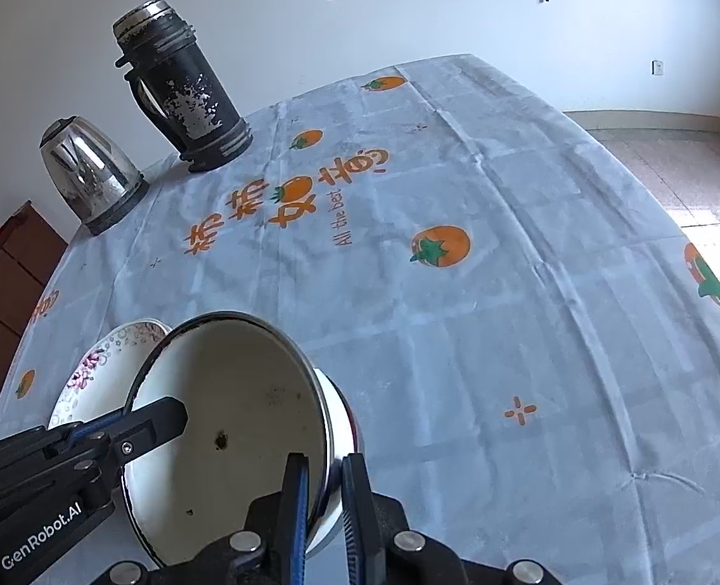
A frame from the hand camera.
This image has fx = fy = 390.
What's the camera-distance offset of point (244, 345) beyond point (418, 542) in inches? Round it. 3 inches
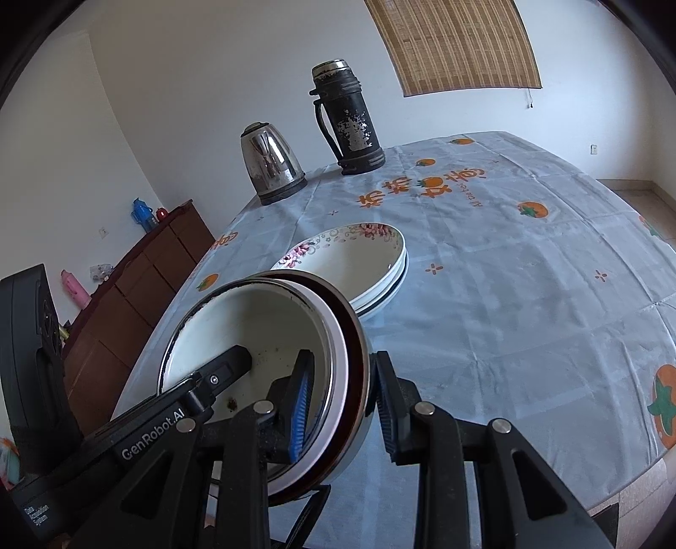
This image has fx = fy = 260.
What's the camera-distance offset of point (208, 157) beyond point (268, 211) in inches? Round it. 48 inches
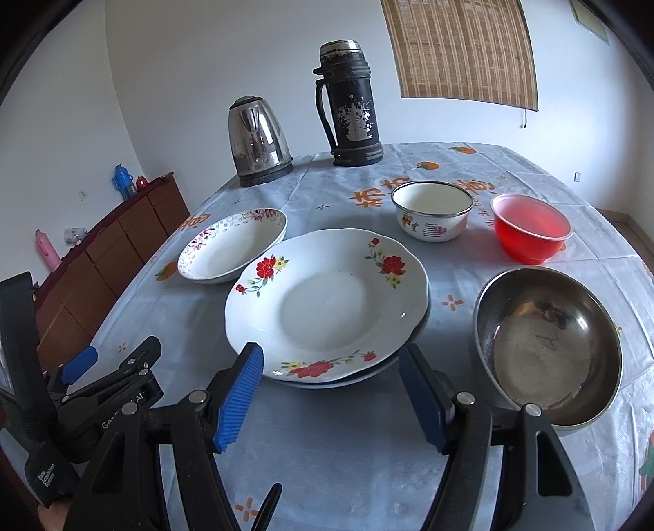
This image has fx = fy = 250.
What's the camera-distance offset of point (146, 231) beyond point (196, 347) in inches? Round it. 59 inches
